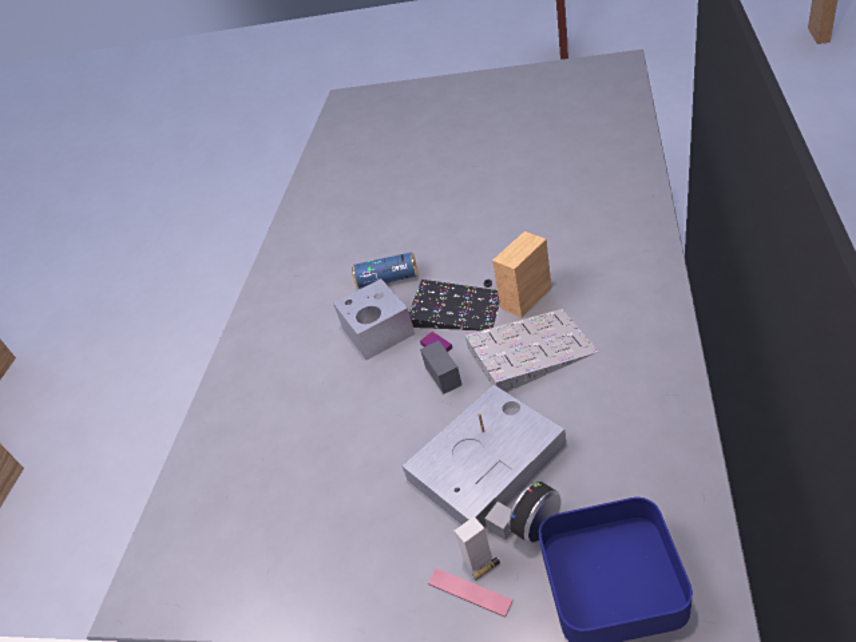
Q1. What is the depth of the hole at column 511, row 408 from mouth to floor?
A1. 15 millimeters

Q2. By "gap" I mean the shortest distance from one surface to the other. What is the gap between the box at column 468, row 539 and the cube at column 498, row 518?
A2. 26 millimeters

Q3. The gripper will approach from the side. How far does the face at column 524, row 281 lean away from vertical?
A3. 0 deg

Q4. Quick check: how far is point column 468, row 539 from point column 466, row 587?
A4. 84 millimeters

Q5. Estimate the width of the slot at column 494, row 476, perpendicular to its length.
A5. 28 millimeters

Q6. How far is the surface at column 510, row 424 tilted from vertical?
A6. 90 deg

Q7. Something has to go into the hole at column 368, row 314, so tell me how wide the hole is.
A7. 50 millimeters

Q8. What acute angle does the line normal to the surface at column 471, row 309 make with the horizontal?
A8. 81 deg

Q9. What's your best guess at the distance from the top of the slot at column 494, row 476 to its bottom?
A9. 4 millimeters

